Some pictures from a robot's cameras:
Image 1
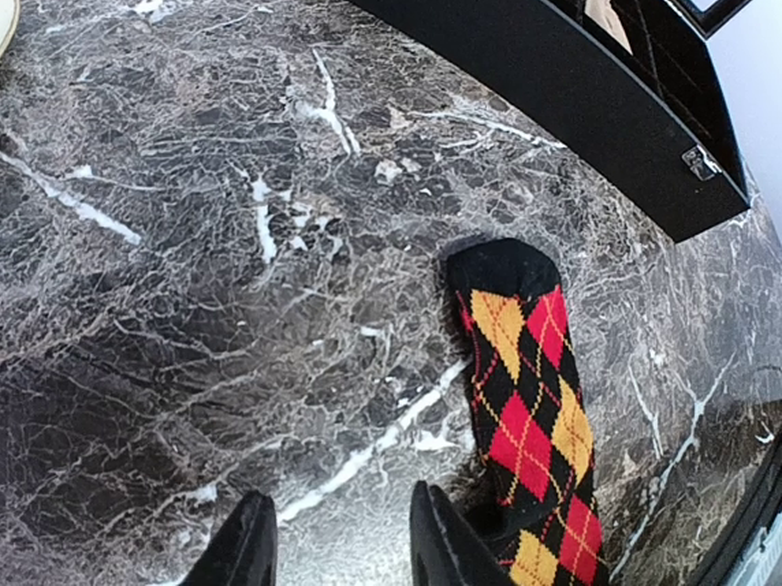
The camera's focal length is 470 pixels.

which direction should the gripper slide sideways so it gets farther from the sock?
left
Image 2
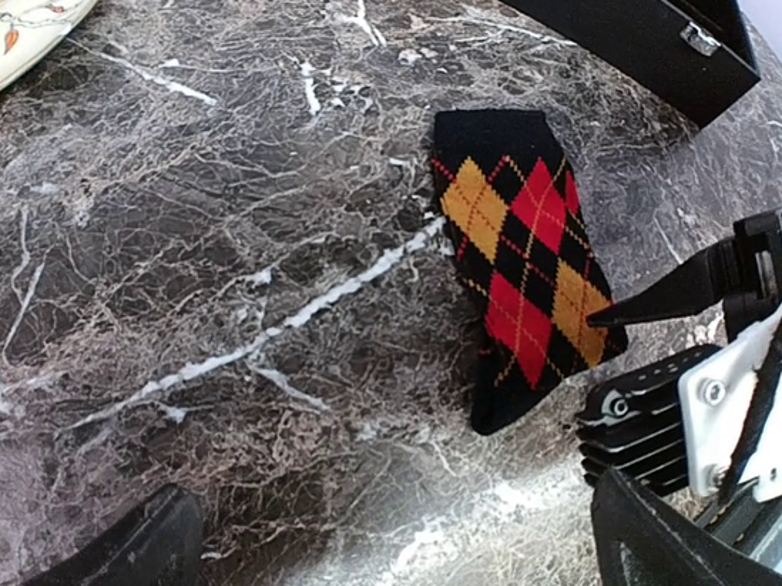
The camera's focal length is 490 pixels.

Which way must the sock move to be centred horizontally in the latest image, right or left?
left
